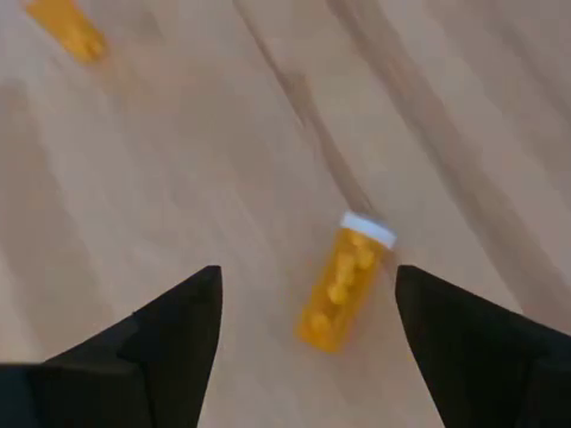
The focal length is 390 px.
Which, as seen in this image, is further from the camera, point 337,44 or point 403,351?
point 337,44

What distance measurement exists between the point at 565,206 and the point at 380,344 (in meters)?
0.11

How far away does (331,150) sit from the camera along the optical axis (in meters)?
0.21

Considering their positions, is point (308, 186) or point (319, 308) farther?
point (308, 186)

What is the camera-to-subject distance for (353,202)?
7.93 inches

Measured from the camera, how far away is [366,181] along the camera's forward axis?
0.20m

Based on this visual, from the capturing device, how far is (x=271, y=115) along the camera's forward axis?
0.21m

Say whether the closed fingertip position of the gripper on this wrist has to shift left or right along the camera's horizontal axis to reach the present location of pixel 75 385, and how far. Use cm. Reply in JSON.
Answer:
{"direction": "left", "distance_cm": 3.1}

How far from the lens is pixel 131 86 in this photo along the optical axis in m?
0.23

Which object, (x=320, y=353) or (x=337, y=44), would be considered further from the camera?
(x=337, y=44)

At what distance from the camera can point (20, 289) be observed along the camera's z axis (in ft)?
0.69

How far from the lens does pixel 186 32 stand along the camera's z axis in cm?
23.1

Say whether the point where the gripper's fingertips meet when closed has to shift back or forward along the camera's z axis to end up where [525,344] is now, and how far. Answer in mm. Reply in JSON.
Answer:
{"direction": "back", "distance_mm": 47}

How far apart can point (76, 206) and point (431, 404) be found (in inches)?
8.42

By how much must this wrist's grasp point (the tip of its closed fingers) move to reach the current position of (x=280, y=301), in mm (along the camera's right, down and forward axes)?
(-10, 24, 86)

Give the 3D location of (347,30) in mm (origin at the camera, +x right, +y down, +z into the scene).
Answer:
(35, -105, 220)

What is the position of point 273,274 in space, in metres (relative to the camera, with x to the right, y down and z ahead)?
(-0.007, 0.031, 0.199)

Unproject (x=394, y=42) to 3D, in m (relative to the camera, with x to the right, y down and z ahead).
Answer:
(0.060, -0.096, 0.216)

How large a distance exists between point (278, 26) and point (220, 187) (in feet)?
0.33

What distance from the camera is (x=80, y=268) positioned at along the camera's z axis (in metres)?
0.21

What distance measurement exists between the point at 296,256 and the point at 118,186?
0.11 metres

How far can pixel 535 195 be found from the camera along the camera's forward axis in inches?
7.59

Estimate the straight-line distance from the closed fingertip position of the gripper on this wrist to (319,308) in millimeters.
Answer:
79

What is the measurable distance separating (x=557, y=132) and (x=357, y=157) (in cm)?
10.1

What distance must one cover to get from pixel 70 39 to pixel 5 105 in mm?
62
